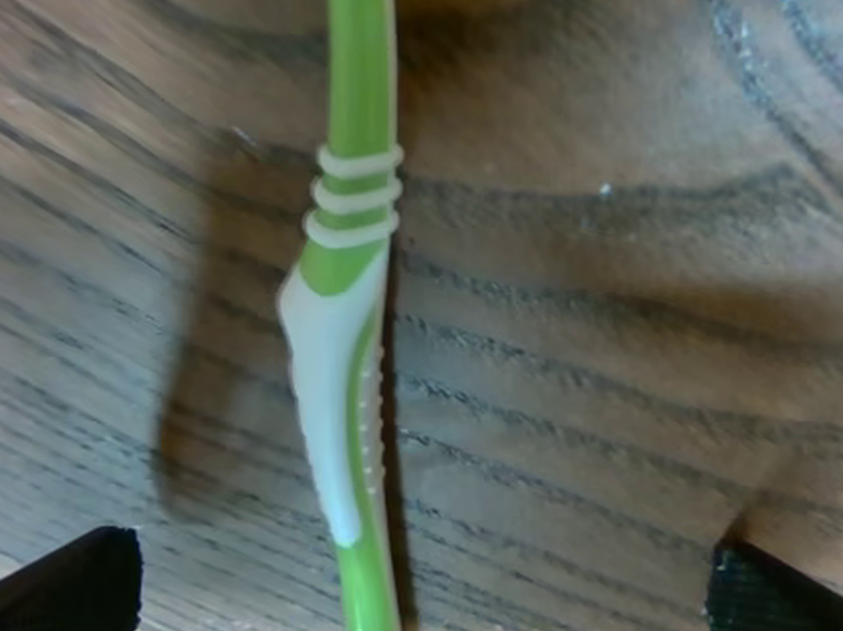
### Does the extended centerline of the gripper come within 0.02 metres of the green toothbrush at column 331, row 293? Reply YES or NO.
NO

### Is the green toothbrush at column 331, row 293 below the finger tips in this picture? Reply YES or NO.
NO

